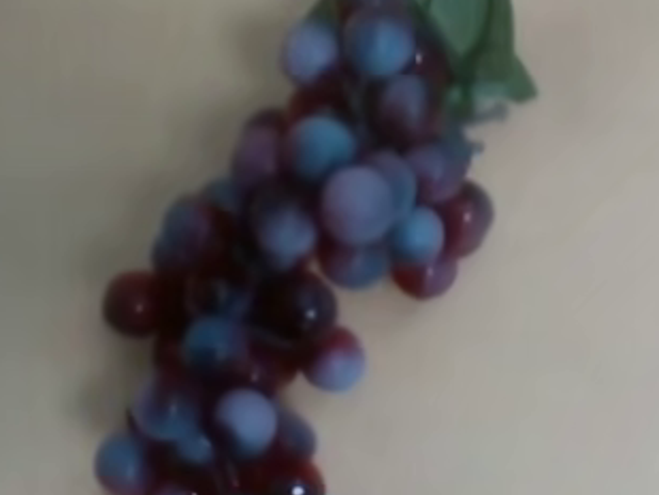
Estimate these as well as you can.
range to pixel (x=472, y=112) ... 37 cm.
pixel (x=256, y=284) distance from viewpoint ... 34 cm.
measured depth of pixel (x=623, y=284) ... 38 cm.
pixel (x=519, y=169) → pixel (x=256, y=284) length ... 9 cm.
pixel (x=519, y=169) range from camera ... 39 cm.
